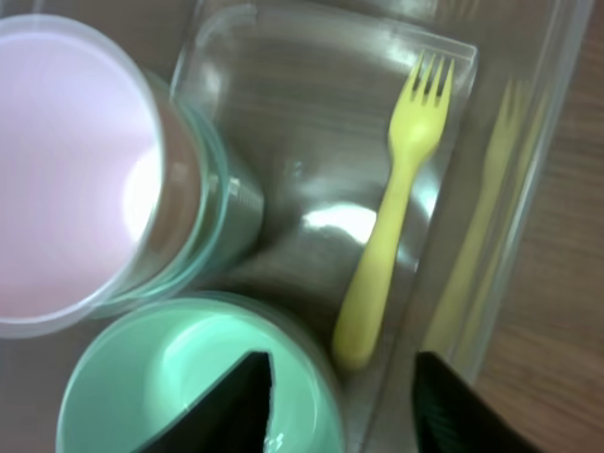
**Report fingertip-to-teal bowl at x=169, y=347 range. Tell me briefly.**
The fingertips are 141mm from the teal bowl at x=169, y=347.

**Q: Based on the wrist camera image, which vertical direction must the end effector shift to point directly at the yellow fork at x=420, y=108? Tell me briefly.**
Up, in its own frame.

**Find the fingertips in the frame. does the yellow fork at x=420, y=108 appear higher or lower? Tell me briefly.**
In the frame, the yellow fork at x=420, y=108 appears higher than the fingertips.

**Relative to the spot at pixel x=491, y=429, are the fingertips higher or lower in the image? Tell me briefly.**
The fingertips are higher in the image.

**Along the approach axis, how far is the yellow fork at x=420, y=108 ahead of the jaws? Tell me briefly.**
The yellow fork at x=420, y=108 is 135mm ahead.

